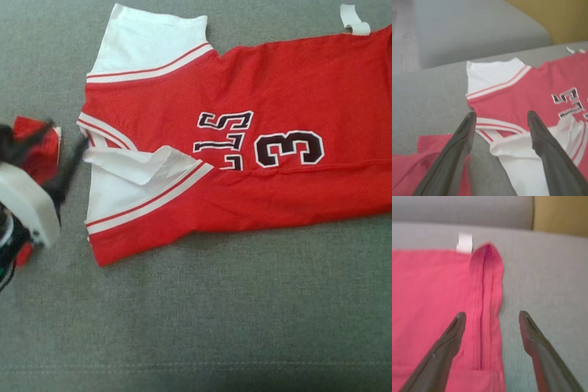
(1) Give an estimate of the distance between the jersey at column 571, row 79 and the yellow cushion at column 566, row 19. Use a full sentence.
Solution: The real-world distance between the jersey at column 571, row 79 and the yellow cushion at column 566, row 19 is approximately 0.436 meters.
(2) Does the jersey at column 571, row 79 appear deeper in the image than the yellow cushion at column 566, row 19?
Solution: No
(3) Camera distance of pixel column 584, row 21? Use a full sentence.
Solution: Measured from the camera, pixel column 584, row 21 is 0.524 meters away.
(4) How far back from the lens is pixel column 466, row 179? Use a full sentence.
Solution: Judging by eye, pixel column 466, row 179 is 0.154 meters from the camera.
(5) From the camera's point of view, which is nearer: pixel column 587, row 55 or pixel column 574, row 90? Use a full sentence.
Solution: Out of pixel column 587, row 55 and pixel column 574, row 90, closest to the camera is pixel column 574, row 90.
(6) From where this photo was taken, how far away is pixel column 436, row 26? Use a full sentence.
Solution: The depth of pixel column 436, row 26 is 0.529 meters.
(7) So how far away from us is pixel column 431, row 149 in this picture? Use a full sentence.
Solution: From where the picture was taken, pixel column 431, row 149 is about 0.153 meters away.
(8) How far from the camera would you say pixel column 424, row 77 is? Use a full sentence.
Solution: In this image, the depth of pixel column 424, row 77 is roughly 0.303 meters.
